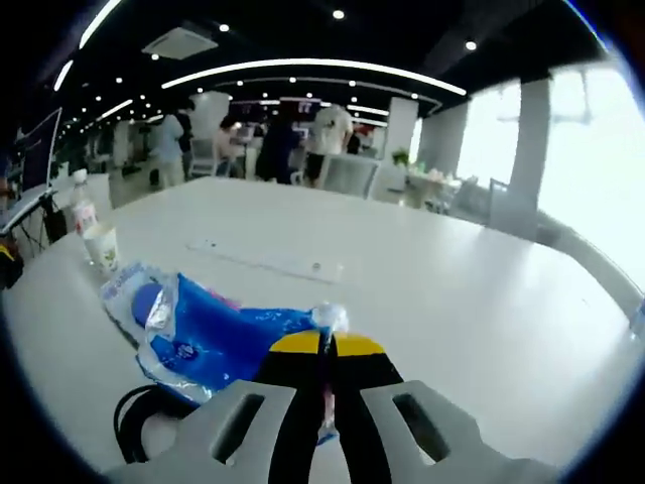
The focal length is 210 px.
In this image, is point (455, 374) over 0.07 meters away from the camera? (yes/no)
Yes.

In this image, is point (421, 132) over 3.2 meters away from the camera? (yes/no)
Yes.

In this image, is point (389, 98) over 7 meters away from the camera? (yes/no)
No.

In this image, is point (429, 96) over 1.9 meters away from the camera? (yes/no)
Yes.

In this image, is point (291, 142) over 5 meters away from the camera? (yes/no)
No.

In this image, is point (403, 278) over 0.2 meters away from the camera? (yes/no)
Yes.

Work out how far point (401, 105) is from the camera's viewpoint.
4.42 meters.

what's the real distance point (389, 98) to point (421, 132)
1.41 meters.

